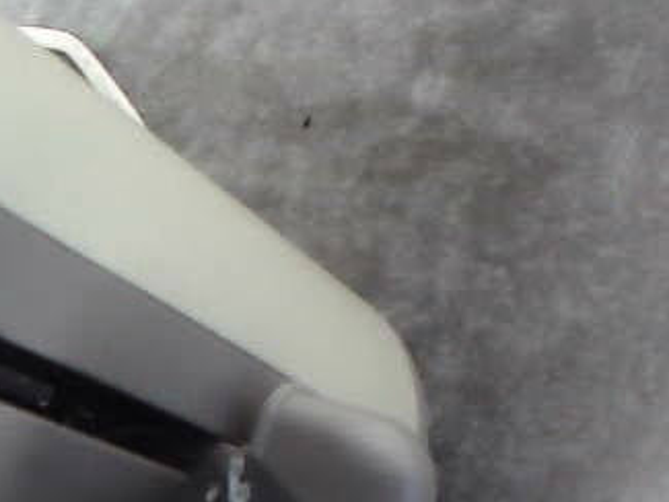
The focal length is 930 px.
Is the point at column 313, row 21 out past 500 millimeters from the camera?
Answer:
No
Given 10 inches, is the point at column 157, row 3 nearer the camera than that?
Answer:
No
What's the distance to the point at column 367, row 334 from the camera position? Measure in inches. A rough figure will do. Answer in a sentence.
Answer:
The estimated depth of the point at column 367, row 334 from the camera is 7 inches.
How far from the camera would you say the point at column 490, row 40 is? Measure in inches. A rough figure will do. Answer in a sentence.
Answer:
Seen from the camera, the point at column 490, row 40 lies at a depth of 10 inches.
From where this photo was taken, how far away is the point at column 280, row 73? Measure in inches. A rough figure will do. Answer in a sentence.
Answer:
Measured from the camera, the point at column 280, row 73 is 12 inches away.
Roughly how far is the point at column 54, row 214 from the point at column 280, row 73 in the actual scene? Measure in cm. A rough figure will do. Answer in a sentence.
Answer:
The distance separating the point at column 54, row 214 and the point at column 280, row 73 is roughly 19 centimeters.
